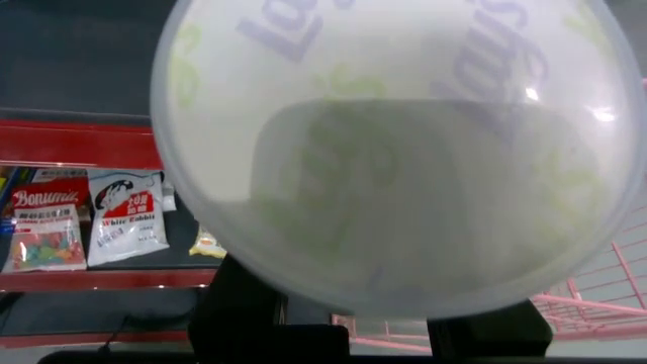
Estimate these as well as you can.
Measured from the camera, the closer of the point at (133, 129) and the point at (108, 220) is the point at (133, 129).
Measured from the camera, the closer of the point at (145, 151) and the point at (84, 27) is the point at (145, 151).
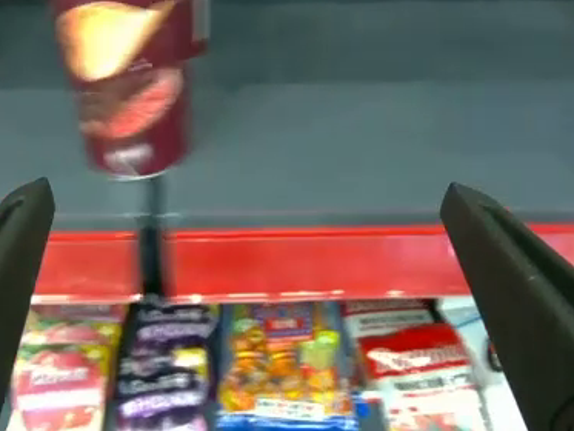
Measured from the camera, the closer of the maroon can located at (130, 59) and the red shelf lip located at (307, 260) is the maroon can.
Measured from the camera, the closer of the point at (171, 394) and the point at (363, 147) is the point at (363, 147).
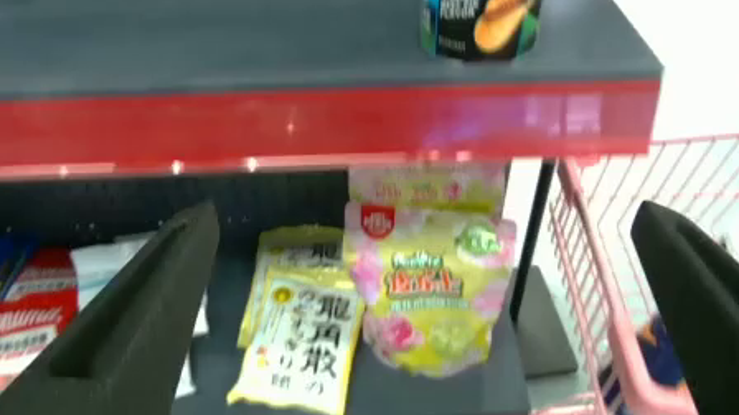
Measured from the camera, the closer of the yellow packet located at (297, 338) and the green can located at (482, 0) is the green can.
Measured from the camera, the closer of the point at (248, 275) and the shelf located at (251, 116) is the shelf located at (251, 116).
